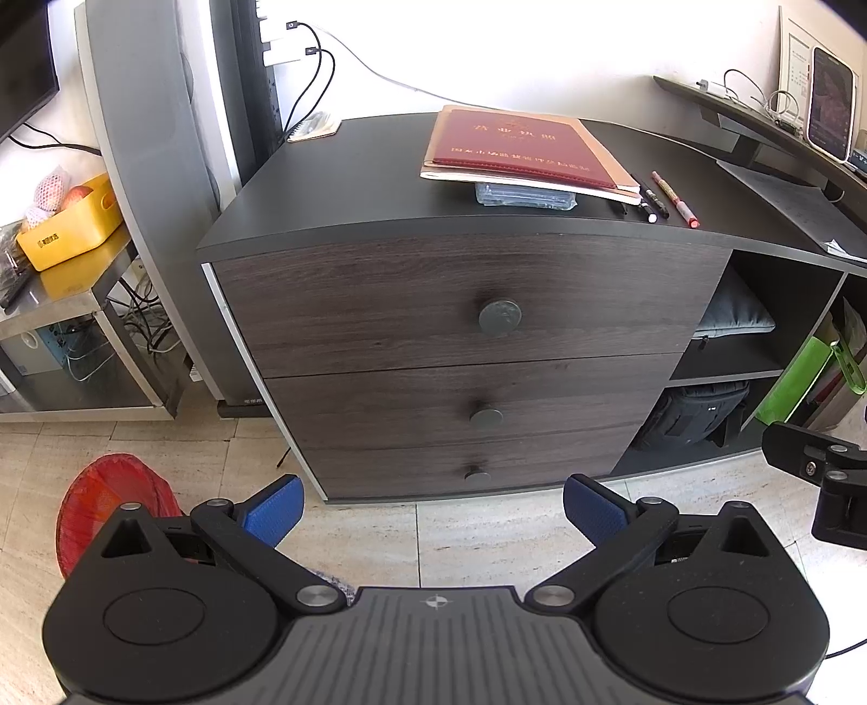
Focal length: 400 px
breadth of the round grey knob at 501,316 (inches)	1.8
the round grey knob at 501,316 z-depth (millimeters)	406
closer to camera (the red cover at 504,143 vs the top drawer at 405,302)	red cover
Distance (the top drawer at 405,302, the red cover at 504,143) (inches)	7.4
